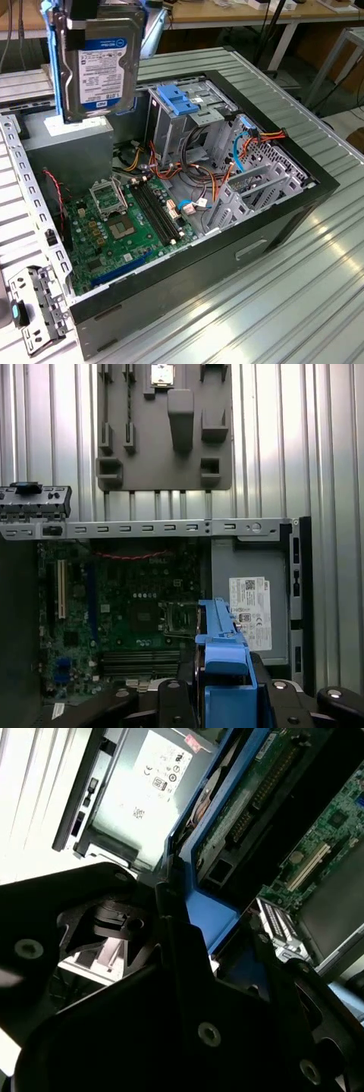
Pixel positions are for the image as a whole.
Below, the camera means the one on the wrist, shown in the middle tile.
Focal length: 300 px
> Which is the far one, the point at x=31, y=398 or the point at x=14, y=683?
the point at x=31, y=398
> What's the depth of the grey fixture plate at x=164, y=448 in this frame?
46.6 centimetres
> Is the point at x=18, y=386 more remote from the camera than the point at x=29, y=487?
yes
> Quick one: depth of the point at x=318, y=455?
46.5 centimetres
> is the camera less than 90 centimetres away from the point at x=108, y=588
yes
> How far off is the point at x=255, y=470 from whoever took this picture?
46.7 centimetres
